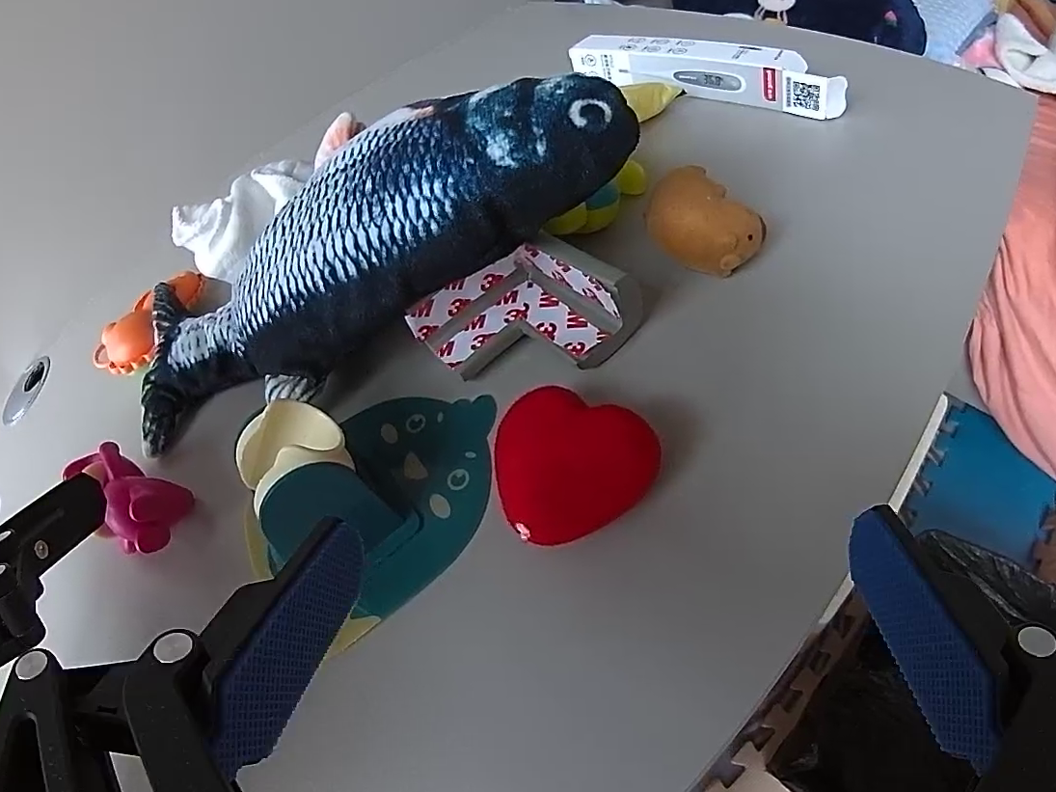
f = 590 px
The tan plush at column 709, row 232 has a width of 0.03 metres.
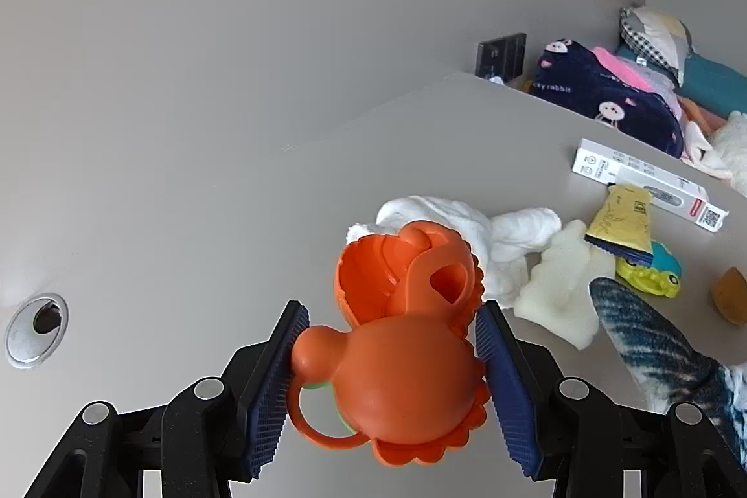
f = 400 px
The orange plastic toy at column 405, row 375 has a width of 0.04 metres.
